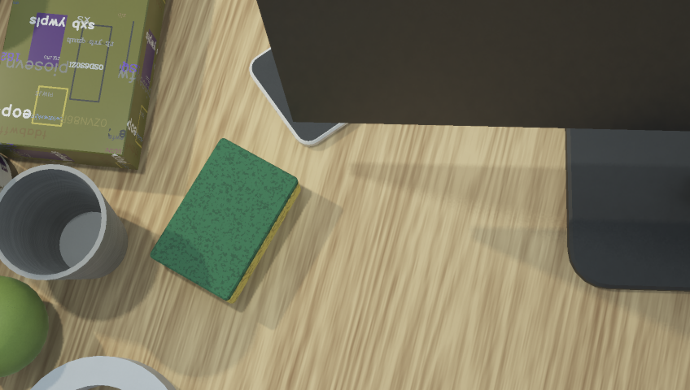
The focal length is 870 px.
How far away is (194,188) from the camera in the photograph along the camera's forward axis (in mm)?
569

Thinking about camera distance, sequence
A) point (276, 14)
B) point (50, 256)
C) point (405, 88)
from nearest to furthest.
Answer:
point (276, 14) → point (405, 88) → point (50, 256)

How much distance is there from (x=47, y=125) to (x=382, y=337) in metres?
0.262

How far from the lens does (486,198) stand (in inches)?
23.26

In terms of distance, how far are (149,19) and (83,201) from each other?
13.3 centimetres

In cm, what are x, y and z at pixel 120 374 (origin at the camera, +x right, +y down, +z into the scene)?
(-14.2, 11.4, 54.9)

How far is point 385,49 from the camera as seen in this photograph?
15.30 inches

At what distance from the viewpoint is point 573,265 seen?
1.881 feet

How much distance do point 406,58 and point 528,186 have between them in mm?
224

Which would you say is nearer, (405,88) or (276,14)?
(276,14)

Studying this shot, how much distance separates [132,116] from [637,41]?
33.7 cm

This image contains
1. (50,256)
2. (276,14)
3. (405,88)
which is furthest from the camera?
(50,256)

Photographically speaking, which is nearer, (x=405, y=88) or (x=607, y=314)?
(x=405, y=88)

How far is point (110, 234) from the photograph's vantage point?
0.526 meters

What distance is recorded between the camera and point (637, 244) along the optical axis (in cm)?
57.1

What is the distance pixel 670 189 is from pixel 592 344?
11.6cm

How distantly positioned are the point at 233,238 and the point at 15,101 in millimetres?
174

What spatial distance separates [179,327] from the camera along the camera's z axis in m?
0.579

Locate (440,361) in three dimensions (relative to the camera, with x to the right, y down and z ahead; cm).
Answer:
(6.3, 10.9, 56.9)

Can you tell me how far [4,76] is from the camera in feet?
1.900

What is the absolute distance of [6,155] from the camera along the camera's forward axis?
60.3 cm

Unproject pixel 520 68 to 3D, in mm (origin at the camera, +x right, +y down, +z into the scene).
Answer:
(82, -59, 407)
